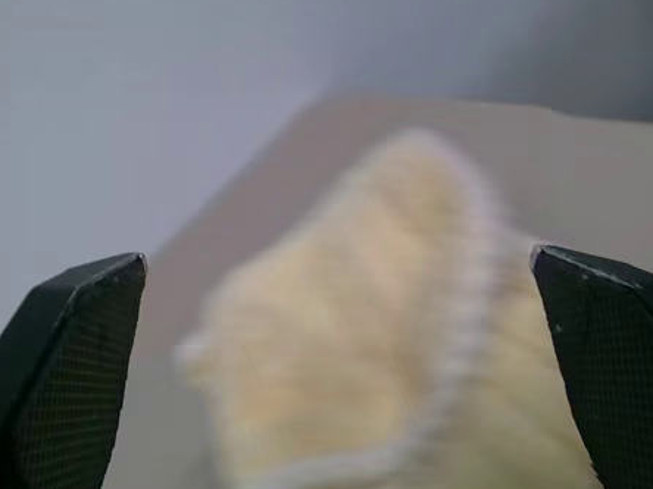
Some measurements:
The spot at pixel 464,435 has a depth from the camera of 16.8 centimeters.
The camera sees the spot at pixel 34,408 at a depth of 6.1 centimeters.
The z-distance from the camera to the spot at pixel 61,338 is 6.5 centimeters.
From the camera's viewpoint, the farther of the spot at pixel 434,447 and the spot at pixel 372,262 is the spot at pixel 372,262.
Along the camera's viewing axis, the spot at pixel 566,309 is 9.5 centimeters out.
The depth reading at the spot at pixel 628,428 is 7.8 centimeters.
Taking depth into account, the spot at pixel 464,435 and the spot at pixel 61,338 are 13.1 centimeters apart.
